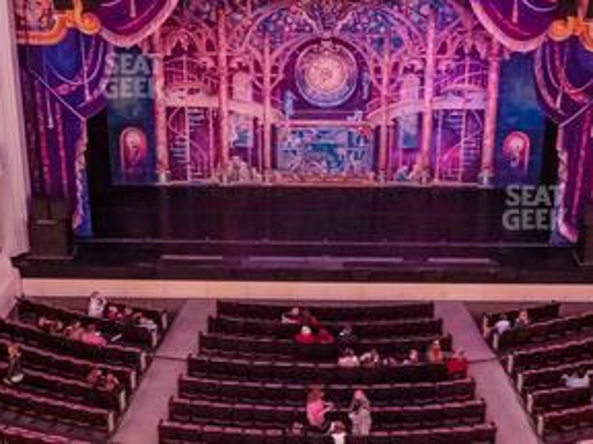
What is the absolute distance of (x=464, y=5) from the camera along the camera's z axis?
17510 mm

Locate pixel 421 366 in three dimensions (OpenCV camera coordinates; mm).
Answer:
(1733, 1995, 14540)

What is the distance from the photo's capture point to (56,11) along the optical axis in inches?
610

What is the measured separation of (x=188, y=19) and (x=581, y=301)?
821 cm

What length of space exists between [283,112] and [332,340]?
5286 millimetres

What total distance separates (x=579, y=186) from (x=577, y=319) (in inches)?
92.9

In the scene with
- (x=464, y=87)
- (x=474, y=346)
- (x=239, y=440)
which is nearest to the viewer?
(x=239, y=440)

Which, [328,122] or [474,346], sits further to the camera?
[328,122]

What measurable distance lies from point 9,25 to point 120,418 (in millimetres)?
6162

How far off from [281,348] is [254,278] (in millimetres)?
1857

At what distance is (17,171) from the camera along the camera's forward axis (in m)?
16.7

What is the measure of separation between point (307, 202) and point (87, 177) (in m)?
3.91

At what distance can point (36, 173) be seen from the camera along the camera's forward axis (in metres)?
17.0

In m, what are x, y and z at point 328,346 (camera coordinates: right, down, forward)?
(0.46, 1.76, 15.01)

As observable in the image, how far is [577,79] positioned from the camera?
16.1 metres

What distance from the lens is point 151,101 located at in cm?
1876

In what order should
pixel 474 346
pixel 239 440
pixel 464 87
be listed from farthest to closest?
pixel 464 87
pixel 474 346
pixel 239 440

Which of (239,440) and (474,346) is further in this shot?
(474,346)

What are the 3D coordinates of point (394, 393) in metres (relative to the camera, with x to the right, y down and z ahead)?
(1.32, 2.29, 14.16)

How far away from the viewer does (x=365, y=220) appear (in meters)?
18.2

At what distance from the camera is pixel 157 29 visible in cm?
1694

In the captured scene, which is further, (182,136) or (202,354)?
(182,136)

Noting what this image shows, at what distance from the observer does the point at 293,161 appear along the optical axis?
1918 centimetres
